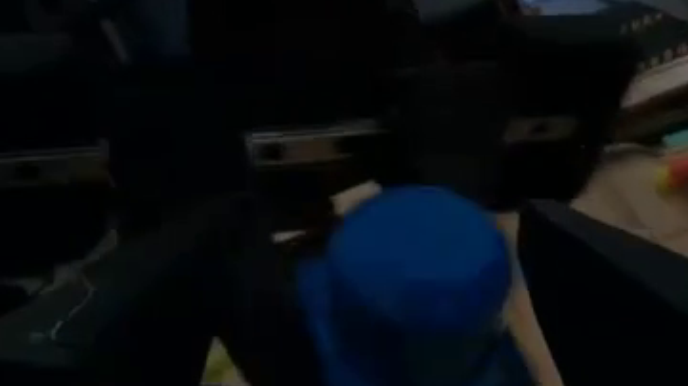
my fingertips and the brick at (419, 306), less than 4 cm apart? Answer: yes
